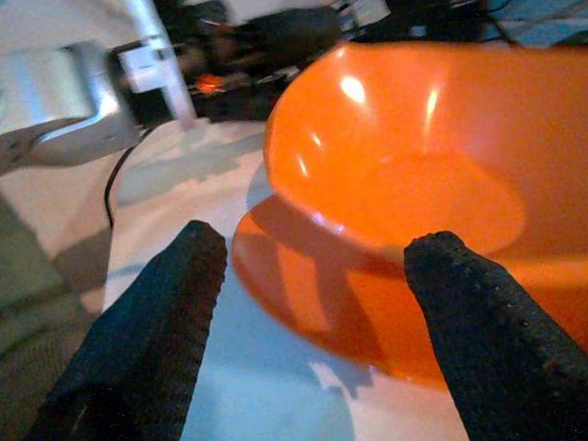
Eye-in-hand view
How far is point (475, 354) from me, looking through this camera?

~0.070 m

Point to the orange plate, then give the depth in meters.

(313, 304), 0.169 m

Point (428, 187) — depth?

~0.228 m

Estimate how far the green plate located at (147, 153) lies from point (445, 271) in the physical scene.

I can't tell, because I don't see any green plate.

